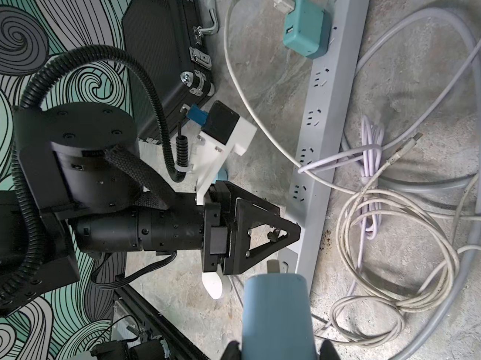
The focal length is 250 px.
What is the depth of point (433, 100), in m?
0.249
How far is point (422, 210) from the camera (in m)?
0.249
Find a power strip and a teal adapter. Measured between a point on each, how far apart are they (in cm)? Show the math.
Power strip: pixel (332, 91), depth ≈ 28.3 cm
Teal adapter: pixel (307, 21), depth ≈ 26.0 cm
Difference in the image plane ≈ 6.5 cm
Depth difference = 28.3 − 26.0 = 2.3 cm
Distance = √(difference in the image plane² + depth difference²) = √(6.5² + 2.3²) = 6.9 cm
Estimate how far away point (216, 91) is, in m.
0.457
